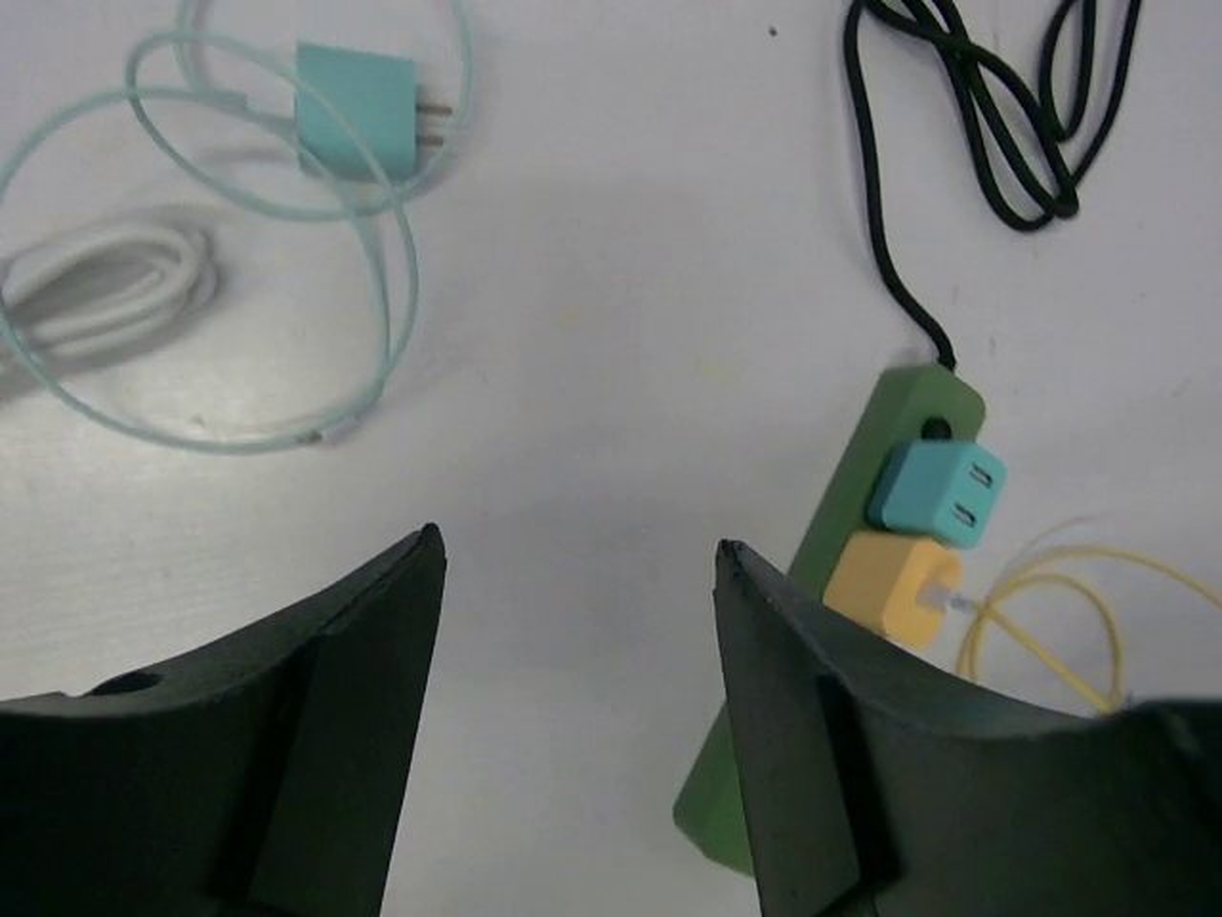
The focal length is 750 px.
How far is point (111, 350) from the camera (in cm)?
27.0
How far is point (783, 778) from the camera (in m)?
0.094
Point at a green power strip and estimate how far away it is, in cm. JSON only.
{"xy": [913, 396], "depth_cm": 35.1}
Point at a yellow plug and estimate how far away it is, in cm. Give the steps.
Position in the image: (884, 574)
Edges: (841, 556), (929, 598)
Size in the image = √((929 - 841)² + (598 - 556)²) = 98 px
True size ≈ 4.3 cm
Depth = focal length · true size / size in the image = 750 · 4.3 / 98 = 32.9 cm
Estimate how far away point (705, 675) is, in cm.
34.7
